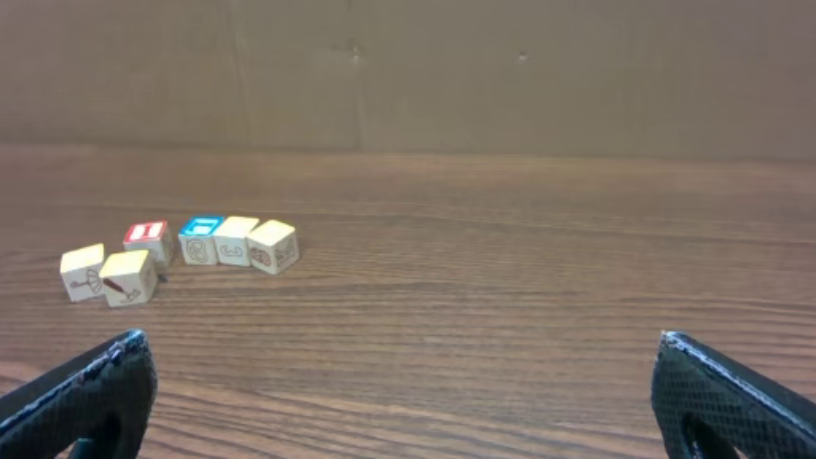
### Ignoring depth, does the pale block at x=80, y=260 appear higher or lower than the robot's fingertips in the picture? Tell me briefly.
In the picture, the pale block at x=80, y=260 appears higher than the robot's fingertips.

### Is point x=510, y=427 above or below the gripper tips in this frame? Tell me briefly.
In the frame, point x=510, y=427 is below the gripper tips.

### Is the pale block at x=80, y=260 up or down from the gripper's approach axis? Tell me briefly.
It's down in the gripper's frame.

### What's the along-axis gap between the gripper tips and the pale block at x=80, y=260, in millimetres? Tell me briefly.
Close to 266 mm.

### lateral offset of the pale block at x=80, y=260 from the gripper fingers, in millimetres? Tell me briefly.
From here, 255 mm to the left.

